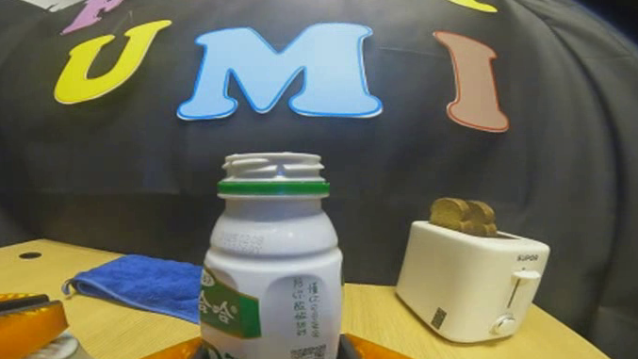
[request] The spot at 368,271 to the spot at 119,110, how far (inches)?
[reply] The distance is about 25.5 inches.
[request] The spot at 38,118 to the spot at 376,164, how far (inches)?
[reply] The distance is about 32.0 inches.
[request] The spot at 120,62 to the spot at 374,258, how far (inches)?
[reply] The distance is about 29.7 inches.
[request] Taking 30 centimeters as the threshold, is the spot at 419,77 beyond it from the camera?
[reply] Yes
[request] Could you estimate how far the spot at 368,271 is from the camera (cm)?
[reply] 48.0 centimeters from the camera.
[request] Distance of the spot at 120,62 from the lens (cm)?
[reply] 50.6 centimeters, roughly.
